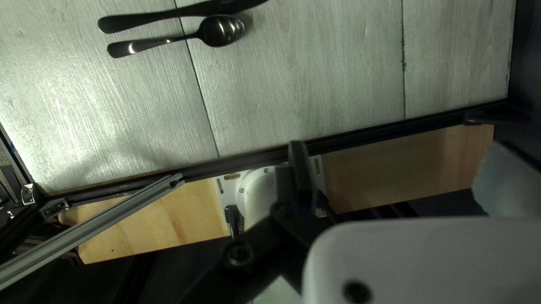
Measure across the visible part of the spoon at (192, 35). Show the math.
True span: about 19.6 cm
Edges: (108, 51), (244, 26)
Span in pixels = sqrt((244 - 108)^2 + (51 - 26)^2) = 138 px
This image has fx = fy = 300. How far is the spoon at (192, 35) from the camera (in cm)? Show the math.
Distance = focal length * true span / span in pixels = 300 * 19.6 / 138 = 42.6 cm
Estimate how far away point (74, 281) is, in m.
0.84
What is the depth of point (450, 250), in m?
0.07
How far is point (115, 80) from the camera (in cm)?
44.4
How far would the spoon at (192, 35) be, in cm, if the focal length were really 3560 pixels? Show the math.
Distance = focal length * true span / span in pixels = 3560 * 19.6 / 138 = 505.6 cm
